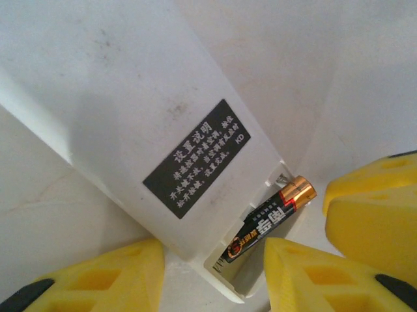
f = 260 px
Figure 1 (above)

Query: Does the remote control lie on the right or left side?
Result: left
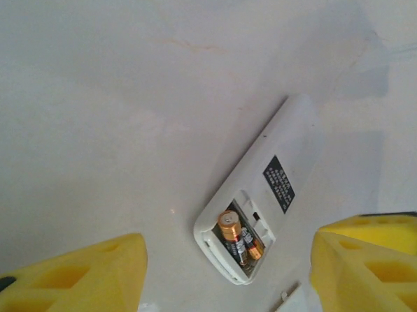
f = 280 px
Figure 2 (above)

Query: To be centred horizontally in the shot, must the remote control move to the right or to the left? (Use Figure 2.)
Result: left
